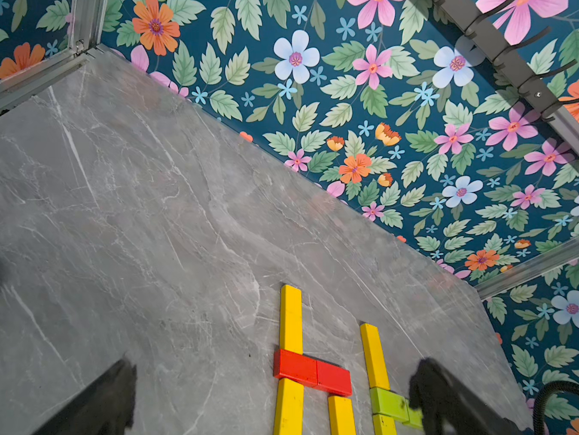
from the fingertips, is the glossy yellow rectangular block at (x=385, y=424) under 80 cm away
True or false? True
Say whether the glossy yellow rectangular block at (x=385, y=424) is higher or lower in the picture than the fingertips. Lower
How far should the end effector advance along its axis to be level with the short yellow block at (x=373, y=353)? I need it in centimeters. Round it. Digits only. 25
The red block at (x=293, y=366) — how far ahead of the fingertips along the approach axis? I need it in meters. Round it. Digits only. 0.18
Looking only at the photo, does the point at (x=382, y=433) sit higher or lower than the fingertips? Lower
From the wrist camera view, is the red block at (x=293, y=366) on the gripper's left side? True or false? False
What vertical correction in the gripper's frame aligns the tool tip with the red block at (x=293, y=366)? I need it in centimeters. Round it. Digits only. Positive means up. -24
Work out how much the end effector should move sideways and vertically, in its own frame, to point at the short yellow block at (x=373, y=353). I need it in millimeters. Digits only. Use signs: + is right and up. (145, -308)
